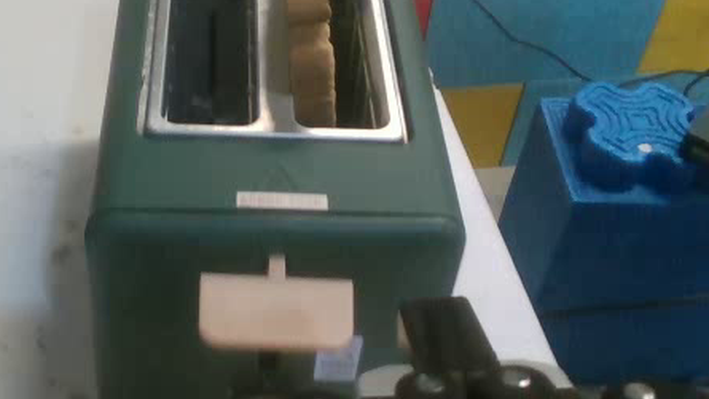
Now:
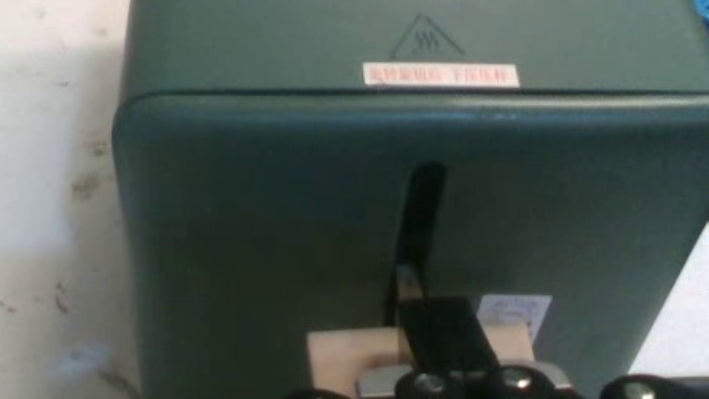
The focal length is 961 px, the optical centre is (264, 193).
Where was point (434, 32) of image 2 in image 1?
[281, 173]
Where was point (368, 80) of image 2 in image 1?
[238, 203]
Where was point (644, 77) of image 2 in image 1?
[403, 204]
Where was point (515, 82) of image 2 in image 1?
[325, 206]
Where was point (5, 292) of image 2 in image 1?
[0, 333]
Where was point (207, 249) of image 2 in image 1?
[143, 303]
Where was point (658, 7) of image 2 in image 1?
[421, 158]
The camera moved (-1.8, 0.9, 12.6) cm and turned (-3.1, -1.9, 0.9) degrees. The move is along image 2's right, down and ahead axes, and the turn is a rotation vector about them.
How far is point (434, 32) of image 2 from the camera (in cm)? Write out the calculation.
Match in image 1: (281, 173)
Lens distortion: small
With the camera's turn undone = (281, 173) rotated by (3.1, 1.9, -0.9) degrees = (312, 120)
Disparity in x = 312 - 434 = -122 px
Pixels from centre = 312 - 264 = 48 px
Depth = (focal length * move right - pixels from centre * move ahead) / disparity = (961 * (-1.8) - 48 * 12.6) / (-122) = (-1729.8 - 604.8) / (-122) = -2334.6 / (-122) = 19.1 cm
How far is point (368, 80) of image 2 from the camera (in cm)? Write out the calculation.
Match in image 1: (238, 203)
Lens distortion: small
With the camera's turn undone = (238, 203) rotated by (3.1, 1.9, -0.9) degrees = (270, 151)
Disparity in x = 270 - 368 = -98 px
Pixels from centre = 270 - 264 = 6 px
Depth = (focal length * move right - pixels from centre * move ahead) / disparity = (961 * (-1.8) - 6 * 12.6) / (-98) = (-1729.8 - 75.6) / (-98) = -1805.4 / (-98) = 18.4 cm
